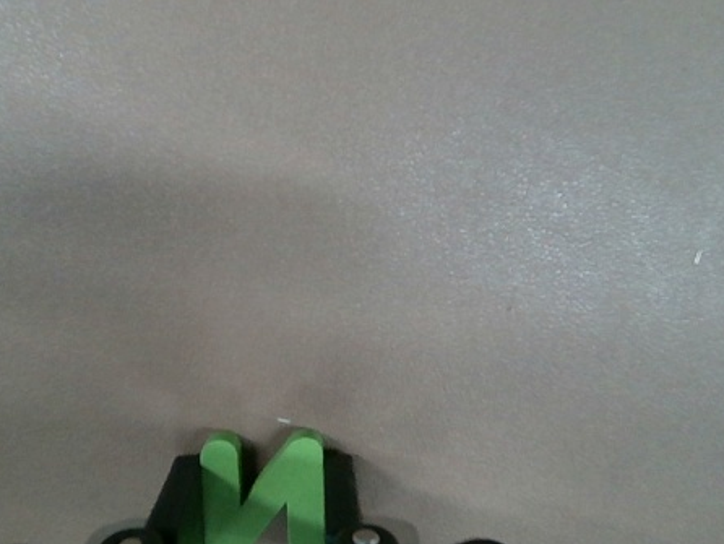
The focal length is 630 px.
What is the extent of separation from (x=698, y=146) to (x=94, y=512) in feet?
0.58

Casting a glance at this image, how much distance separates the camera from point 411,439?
0.16 metres

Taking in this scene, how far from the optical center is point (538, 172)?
15.8cm

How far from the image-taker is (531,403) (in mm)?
162

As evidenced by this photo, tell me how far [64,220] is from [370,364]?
0.276 ft

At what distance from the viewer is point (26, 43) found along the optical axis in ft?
0.47

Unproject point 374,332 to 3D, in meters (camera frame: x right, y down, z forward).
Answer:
(0.003, 0.015, 0.157)

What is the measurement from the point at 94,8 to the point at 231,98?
4.0cm

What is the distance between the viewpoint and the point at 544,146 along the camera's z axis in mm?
157

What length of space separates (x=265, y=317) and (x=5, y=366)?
0.07 meters

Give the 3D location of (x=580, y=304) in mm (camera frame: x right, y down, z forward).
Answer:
(54, 8, 161)

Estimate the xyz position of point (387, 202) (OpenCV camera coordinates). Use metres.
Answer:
(0.006, -0.017, 0.155)

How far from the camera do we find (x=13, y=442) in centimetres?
15.2

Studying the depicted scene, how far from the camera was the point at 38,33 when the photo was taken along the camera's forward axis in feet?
0.47

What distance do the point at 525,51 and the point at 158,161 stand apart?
93 millimetres

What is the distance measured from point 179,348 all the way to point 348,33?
0.09m

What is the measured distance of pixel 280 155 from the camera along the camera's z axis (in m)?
0.15

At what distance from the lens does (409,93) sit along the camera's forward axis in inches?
6.04
